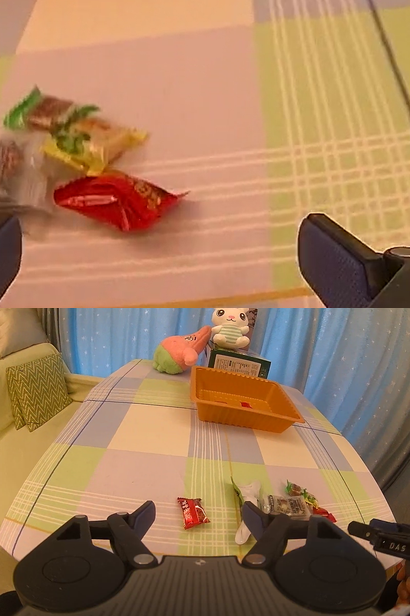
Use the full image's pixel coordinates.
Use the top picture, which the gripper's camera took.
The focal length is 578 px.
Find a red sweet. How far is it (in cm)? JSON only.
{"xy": [119, 201], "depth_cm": 23.3}
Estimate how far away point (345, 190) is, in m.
0.239
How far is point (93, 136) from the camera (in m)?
0.266
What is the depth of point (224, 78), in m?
0.306
